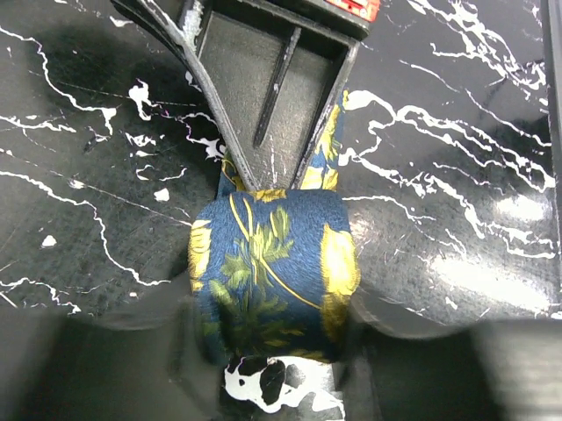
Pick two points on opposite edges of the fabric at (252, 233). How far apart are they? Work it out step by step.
Physical size ≈ 5.0 cm
Opposite edges: (190, 238), (349, 226)
Size in the image = √((349 - 190)² + (238 - 226)²) = 159 px
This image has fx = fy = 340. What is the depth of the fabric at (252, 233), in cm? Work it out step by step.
Depth = focal length × physical size / size in the image = 340 × 5.0 / 159 = 10.7 cm
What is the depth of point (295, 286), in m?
0.100
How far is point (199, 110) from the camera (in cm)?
18.1
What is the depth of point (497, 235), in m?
0.223
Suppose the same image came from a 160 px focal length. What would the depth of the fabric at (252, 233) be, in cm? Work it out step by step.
Depth = focal length × physical size / size in the image = 160 × 5.0 / 159 = 5.0 cm
